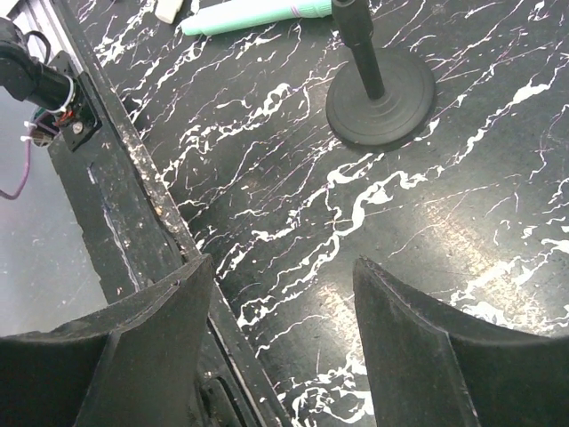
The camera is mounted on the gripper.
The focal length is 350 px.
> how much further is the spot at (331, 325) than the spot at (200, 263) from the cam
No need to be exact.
21cm
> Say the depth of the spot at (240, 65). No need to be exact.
44cm
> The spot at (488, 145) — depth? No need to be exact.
31cm
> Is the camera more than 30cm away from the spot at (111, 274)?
yes
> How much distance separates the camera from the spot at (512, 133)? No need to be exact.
30cm
